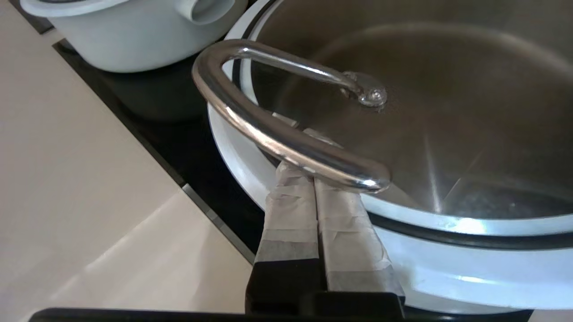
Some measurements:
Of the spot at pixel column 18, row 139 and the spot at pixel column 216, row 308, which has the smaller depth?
the spot at pixel column 216, row 308
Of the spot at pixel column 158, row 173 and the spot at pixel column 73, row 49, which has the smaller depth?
the spot at pixel column 158, row 173
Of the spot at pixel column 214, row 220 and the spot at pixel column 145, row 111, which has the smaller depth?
the spot at pixel column 214, row 220
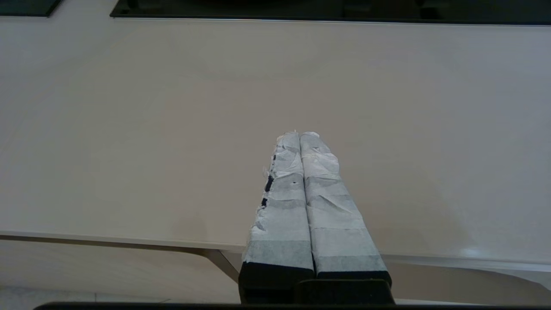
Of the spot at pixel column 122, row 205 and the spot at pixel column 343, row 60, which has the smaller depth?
the spot at pixel column 122, row 205
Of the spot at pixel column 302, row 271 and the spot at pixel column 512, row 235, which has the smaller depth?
the spot at pixel column 302, row 271
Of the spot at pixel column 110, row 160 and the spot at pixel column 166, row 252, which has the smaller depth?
the spot at pixel column 166, row 252
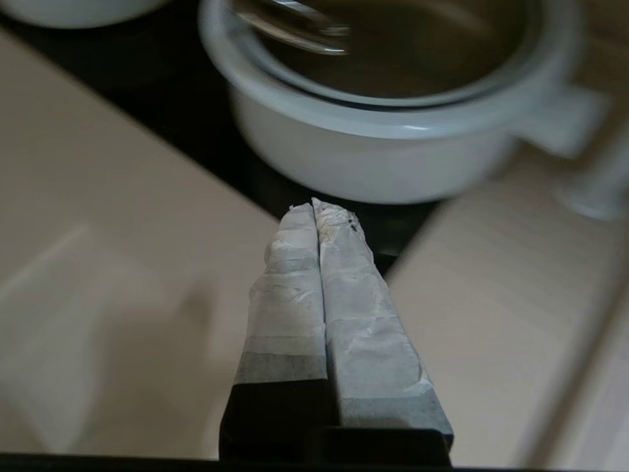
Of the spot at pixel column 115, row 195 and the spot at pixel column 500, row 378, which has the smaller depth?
the spot at pixel column 500, row 378
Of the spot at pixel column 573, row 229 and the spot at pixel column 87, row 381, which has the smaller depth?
the spot at pixel column 87, row 381
